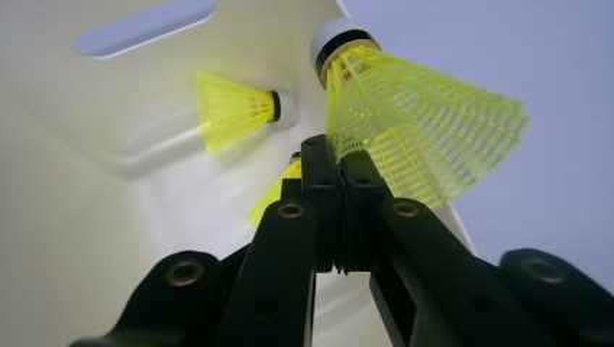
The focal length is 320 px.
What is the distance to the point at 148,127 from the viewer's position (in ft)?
0.885

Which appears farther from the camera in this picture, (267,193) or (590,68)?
(590,68)

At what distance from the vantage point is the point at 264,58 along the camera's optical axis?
262mm

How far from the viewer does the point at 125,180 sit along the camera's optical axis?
0.860 feet

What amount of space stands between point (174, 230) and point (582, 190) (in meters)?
0.378

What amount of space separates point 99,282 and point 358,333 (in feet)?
0.696

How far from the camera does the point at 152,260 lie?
0.834 ft

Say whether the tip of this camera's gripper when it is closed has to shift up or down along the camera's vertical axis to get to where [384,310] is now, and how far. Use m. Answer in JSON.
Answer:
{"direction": "down", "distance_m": 0.032}

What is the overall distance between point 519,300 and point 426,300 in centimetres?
1.9

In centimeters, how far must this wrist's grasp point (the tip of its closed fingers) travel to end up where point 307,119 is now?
18.1

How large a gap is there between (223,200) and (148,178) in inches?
2.60

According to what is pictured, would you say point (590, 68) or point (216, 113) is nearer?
point (216, 113)

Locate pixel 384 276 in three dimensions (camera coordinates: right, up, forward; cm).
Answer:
(2.0, -2.7, 8.1)

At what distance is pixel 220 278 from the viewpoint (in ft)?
0.205

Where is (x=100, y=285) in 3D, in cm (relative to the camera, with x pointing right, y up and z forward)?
(-16.3, -8.9, 24.7)

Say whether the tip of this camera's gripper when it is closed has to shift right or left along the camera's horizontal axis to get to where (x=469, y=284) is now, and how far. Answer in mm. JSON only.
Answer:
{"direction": "right", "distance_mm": 19}

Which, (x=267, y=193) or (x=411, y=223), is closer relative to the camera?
(x=411, y=223)

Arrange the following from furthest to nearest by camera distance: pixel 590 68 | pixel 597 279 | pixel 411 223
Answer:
pixel 590 68, pixel 597 279, pixel 411 223

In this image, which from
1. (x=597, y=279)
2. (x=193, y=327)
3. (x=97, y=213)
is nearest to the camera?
(x=193, y=327)

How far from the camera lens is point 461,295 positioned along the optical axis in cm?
5.3

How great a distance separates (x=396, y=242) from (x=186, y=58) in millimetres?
214

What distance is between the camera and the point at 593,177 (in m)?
0.302

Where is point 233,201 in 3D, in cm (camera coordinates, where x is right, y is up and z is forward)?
(-6.2, -2.4, 26.8)

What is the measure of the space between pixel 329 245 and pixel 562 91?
0.353 metres

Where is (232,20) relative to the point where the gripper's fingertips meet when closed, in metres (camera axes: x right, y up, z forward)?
(-0.060, 0.105, 0.099)

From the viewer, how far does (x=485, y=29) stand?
1.052 ft

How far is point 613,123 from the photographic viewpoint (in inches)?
12.34
